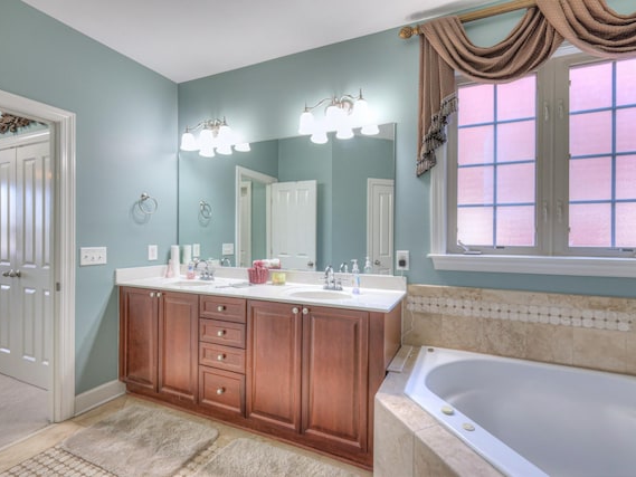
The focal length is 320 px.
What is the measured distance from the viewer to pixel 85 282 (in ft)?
7.65

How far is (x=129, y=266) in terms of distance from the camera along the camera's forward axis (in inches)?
103

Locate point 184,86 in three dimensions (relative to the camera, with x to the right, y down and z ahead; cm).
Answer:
(-119, -137, 297)

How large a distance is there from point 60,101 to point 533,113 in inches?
117

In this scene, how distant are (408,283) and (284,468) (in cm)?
126

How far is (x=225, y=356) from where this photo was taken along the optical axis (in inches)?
81.6

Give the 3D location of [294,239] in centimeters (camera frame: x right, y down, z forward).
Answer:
(-17, 1, 245)

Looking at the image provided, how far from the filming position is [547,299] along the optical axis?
1.77 meters

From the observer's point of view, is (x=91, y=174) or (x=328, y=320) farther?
(x=91, y=174)

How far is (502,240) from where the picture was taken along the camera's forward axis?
1.96 m

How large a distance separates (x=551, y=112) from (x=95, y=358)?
341 centimetres

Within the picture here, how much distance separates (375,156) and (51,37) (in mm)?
2202

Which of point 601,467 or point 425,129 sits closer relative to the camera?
point 601,467

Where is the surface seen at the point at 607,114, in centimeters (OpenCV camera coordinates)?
(161, -69, 172)

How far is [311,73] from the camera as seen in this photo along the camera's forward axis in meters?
2.42

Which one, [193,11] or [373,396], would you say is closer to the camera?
[373,396]

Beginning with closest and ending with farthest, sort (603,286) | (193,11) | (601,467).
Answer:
(601,467) < (603,286) < (193,11)

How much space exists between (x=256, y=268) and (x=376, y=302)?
108cm

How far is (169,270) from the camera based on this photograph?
111 inches

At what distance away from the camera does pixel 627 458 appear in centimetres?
139

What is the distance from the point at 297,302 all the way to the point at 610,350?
169cm

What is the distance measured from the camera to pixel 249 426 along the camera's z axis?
2.02 metres

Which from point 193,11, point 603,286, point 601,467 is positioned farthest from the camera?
point 193,11
